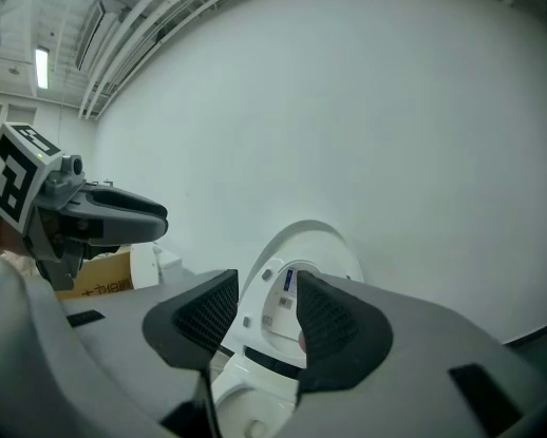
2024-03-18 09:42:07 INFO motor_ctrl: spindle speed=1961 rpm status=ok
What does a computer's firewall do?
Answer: A firewall monitors network traffic and blocks connections that its rules don't allow.
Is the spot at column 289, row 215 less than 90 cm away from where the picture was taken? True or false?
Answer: True
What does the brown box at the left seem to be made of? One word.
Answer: Cardboard
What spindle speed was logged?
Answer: The logged spindle speed was 1961 rpm.
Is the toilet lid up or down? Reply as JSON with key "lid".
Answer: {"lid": "up"}
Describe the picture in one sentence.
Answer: A gripper's two dark fingertips point towards a white toilet against a plain pale wall, with another gripper bearing a black and white marker at the left.
